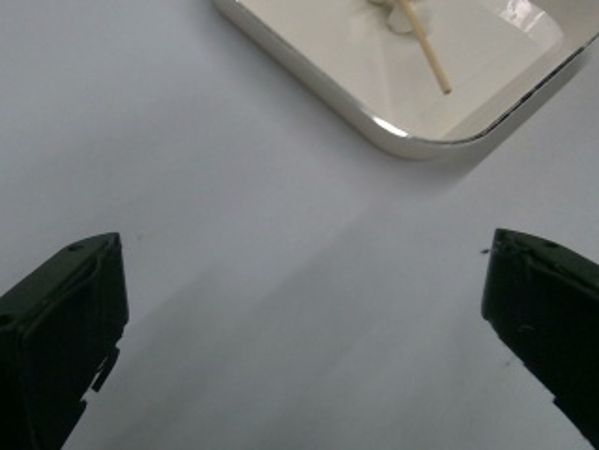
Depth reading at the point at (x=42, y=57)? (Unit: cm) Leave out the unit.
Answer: 15.8
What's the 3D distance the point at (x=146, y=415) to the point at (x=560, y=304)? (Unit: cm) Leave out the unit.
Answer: 10.2
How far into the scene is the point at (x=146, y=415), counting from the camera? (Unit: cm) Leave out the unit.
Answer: 10.8
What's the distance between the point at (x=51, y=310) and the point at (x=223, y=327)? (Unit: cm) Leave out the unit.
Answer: 6.7
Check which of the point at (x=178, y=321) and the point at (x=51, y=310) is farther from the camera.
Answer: point at (x=178, y=321)
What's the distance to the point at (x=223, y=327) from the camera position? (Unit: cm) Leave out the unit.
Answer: 12.3
